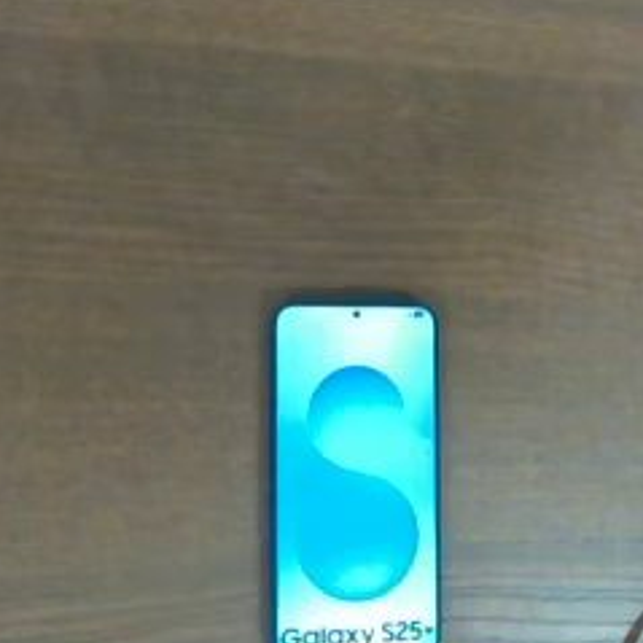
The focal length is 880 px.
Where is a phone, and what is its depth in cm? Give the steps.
Pixel: (351, 351)
Edge pixels: (275, 485), (439, 485)
Span in pixels = 439 - 275 = 164 px
Actual span ≈ 7.4 cm
Depth = focal length × actual span / span in pixels = 880 × 7.4 / 164 = 39.7 cm
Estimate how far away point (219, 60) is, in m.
0.392
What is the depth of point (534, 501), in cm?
41.3
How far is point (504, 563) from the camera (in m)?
0.409
